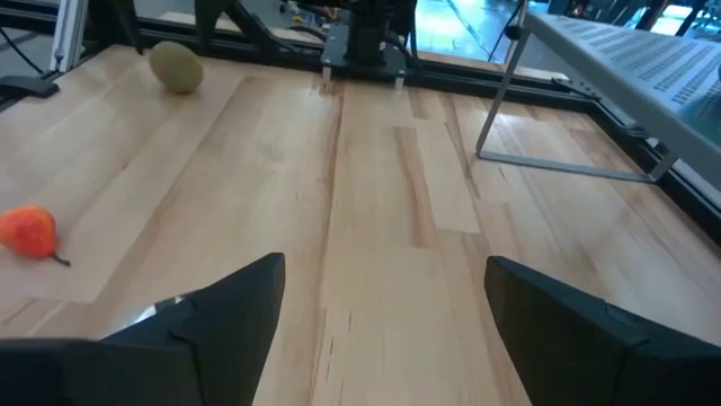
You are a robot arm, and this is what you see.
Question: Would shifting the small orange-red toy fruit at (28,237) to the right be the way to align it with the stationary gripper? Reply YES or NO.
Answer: YES

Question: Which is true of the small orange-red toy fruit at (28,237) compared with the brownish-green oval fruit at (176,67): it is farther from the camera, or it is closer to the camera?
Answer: closer

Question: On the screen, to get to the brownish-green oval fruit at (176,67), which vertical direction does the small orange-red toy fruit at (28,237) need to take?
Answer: up

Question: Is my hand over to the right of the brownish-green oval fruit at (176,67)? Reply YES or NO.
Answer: YES

